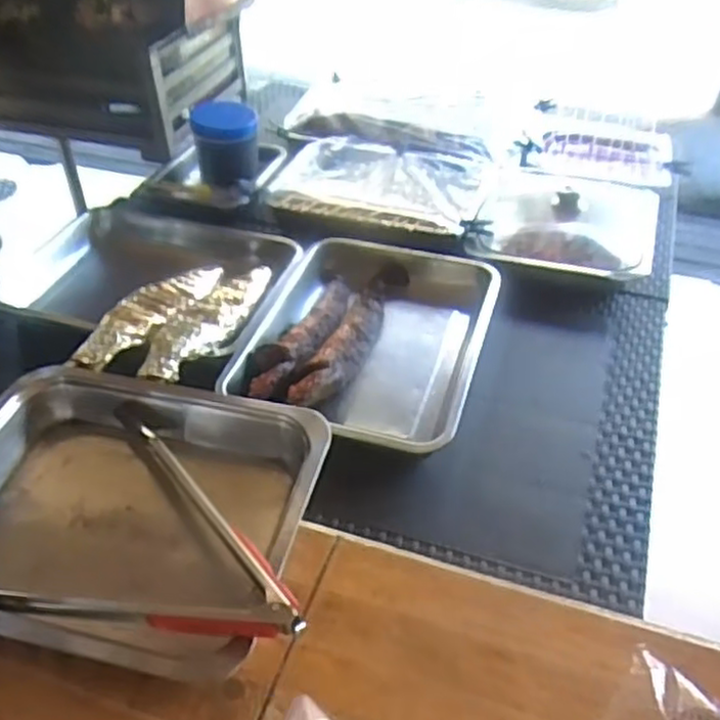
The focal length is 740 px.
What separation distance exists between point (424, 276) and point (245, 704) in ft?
2.271

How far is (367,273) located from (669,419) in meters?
1.199

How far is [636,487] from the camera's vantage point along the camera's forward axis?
32.43 inches

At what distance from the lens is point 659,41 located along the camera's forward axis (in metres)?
2.468

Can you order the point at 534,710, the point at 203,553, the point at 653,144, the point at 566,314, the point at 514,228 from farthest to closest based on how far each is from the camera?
the point at 653,144 → the point at 514,228 → the point at 566,314 → the point at 203,553 → the point at 534,710

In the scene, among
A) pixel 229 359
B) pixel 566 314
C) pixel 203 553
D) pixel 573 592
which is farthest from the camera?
pixel 566 314

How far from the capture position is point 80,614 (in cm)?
57.0

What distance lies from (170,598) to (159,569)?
0.036m

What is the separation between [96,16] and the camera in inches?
50.77

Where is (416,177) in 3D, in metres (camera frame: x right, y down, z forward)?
(0.094, -0.302, 1.219)

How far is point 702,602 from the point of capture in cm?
149.2

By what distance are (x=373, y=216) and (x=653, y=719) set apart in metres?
0.786

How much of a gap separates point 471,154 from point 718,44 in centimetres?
173.3

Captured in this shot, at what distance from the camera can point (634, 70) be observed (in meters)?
2.516

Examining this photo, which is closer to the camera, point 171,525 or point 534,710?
point 534,710

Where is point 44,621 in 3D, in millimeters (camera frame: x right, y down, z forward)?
(-244, 202, 570)

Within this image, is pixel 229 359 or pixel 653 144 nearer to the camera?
pixel 229 359

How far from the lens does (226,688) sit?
561 mm

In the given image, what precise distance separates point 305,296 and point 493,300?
0.861 feet

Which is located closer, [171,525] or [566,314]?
[171,525]

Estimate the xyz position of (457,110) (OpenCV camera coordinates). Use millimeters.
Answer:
(184, -470, 1387)

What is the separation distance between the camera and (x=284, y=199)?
1156 millimetres

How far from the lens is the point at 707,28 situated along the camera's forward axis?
2.467m
